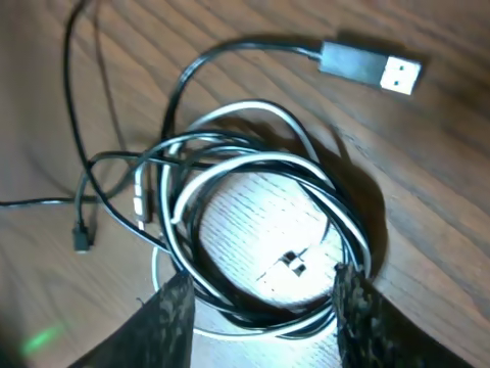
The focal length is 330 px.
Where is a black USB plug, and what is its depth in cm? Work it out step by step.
Position in the image: (374, 67)
Edges: (320, 55), (416, 79)
Span in pixels = sqrt((416 - 320)**2 + (79 - 55)**2) = 99 px
Actual span ~ 4.0 cm
Depth = focal length * actual span / span in pixels = 330 * 4.0 / 99 = 13.3 cm
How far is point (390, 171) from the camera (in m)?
0.145
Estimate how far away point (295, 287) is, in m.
0.181
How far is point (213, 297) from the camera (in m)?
0.201
